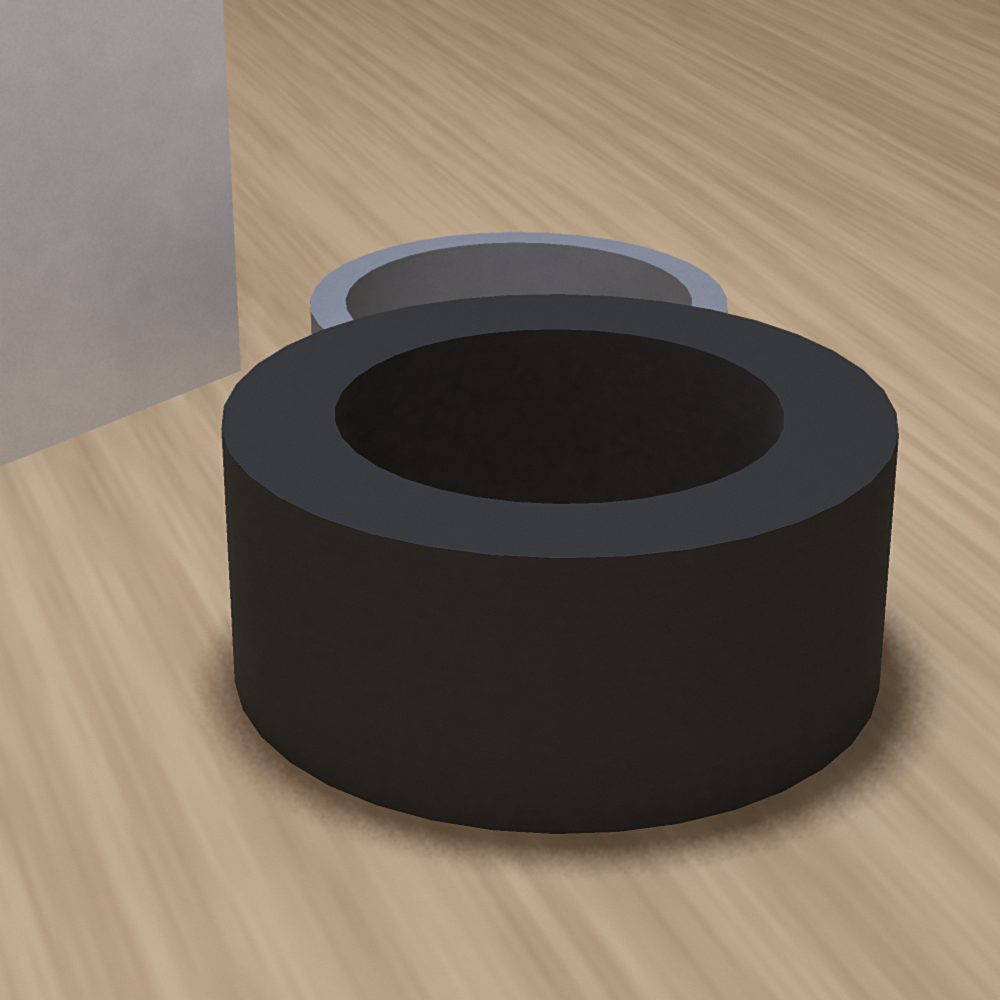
**Question:** Please tell me the depth of the spot at pixel (918,699) as seen from the camera.
**Answer:** 16.1 inches

**Question:** depth of the spot at pixel (525,428)
**Answer:** 17.5 inches

**Question:** How far into the scene is the spot at pixel (578,557), counting from the camera?
**Answer:** 13.8 inches

**Question:** Between the spot at pixel (387,554) and the spot at pixel (525,428), what's the distance?
**Answer:** 3.6 inches

**Question:** In the actual world, the spot at pixel (918,699) is how far from the spot at pixel (531,654)?
**Answer:** 3.4 inches

**Question:** What's the distance from my viewpoint to the spot at pixel (751,43)?
**Answer:** 32.5 inches

